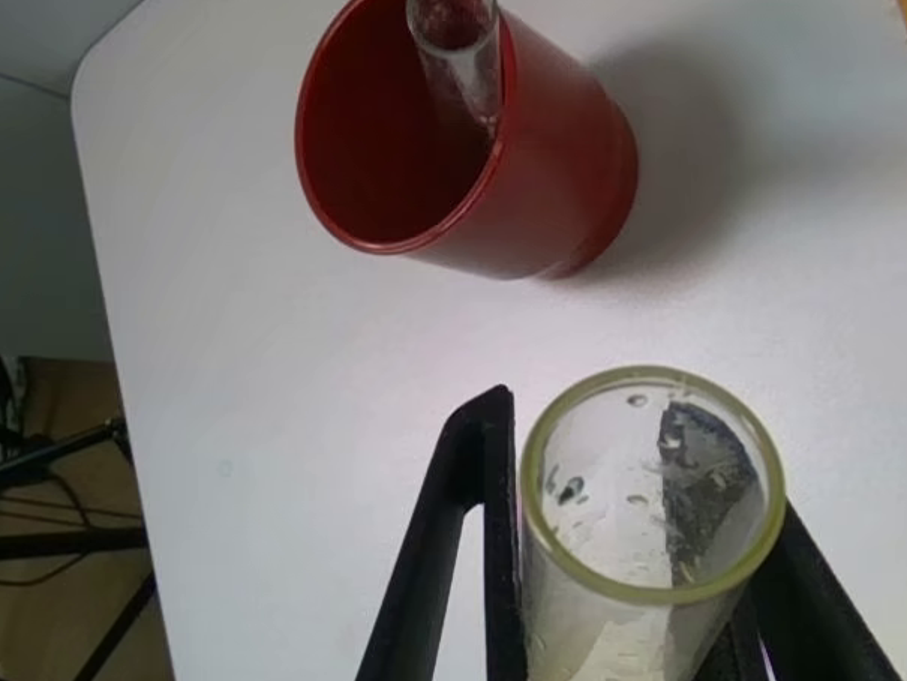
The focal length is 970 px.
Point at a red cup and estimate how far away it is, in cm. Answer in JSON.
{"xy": [504, 207], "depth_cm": 27.6}
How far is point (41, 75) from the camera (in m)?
0.53
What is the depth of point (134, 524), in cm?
171.8
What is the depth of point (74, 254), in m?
0.76
